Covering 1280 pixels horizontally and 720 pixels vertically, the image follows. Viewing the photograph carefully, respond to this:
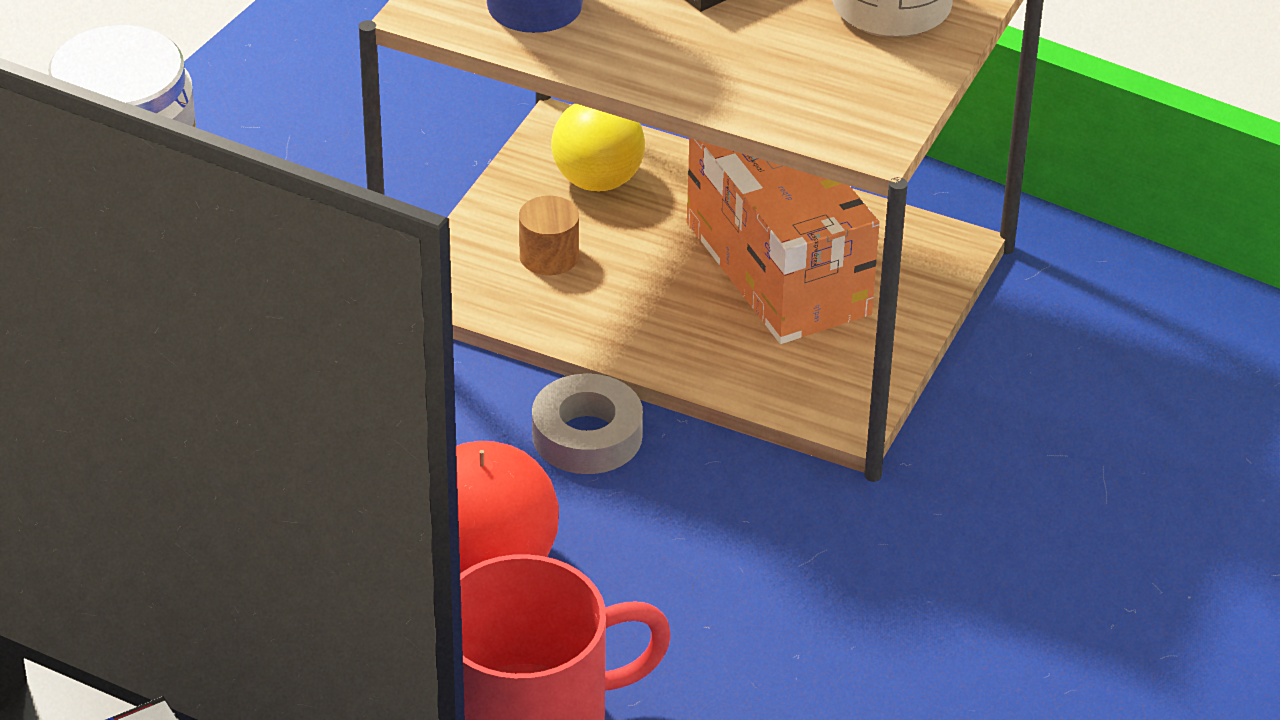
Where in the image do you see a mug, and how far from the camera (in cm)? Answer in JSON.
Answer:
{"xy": [541, 634], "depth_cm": 174.9}

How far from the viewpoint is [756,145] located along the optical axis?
1762 mm

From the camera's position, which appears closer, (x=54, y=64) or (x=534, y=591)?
(x=534, y=591)

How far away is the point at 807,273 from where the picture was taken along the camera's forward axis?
1.91 m

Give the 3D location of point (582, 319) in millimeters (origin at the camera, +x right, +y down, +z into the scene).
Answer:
(-34, -24, 1956)

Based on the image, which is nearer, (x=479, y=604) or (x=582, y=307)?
(x=479, y=604)

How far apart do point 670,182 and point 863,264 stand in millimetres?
171

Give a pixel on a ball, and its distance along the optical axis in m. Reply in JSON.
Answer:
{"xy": [597, 148], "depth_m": 2.003}

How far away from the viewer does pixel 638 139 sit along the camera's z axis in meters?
2.02

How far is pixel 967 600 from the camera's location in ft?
5.94

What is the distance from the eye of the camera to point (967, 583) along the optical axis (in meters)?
1.82

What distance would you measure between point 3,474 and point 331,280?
278 mm

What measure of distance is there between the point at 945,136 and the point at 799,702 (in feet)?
1.52

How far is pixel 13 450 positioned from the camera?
5.111ft

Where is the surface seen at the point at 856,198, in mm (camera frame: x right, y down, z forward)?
(124, -93, 1927)

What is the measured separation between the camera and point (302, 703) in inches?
61.84

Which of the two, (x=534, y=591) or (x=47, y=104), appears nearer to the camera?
(x=47, y=104)

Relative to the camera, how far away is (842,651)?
1.78m

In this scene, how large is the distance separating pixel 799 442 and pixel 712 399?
5.7 cm
